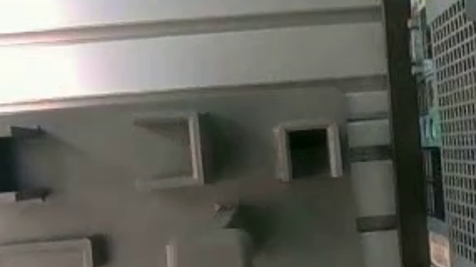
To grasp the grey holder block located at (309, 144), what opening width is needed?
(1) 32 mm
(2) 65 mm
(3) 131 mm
1
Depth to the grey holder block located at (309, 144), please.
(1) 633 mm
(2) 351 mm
2
